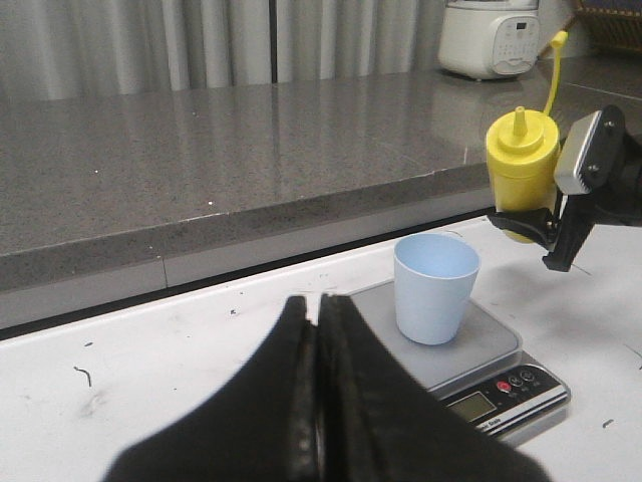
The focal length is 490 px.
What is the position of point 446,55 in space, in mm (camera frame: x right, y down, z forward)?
(322, -420, 1274)

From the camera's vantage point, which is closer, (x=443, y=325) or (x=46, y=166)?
(x=443, y=325)

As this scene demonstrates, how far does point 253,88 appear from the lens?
1.129 meters

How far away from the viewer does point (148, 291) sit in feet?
1.870

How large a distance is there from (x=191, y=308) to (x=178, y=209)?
0.376 feet

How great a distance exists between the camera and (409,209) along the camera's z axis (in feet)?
2.325

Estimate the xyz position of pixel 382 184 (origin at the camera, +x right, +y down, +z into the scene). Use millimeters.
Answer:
(80, -45, 647)

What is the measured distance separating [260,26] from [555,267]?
903 mm

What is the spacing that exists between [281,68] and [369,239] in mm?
654

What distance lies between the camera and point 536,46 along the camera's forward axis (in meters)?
1.208

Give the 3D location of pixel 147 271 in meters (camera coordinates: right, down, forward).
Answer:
(-0.196, 0.060, 0.557)

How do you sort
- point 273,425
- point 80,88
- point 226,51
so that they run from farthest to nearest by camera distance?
1. point 226,51
2. point 80,88
3. point 273,425

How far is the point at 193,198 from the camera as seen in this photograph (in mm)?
594

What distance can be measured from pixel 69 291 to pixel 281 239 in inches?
9.55

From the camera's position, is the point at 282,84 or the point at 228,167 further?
the point at 282,84

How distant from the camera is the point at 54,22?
96.2 cm

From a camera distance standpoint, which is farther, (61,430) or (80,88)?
(80,88)

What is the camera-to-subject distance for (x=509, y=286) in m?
0.606

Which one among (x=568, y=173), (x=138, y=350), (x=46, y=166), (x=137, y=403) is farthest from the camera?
(x=46, y=166)

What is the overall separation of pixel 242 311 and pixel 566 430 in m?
0.334

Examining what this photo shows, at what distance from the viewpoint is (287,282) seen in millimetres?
607

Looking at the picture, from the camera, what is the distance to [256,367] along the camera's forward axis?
84 millimetres

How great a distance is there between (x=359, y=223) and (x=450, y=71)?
0.840 metres
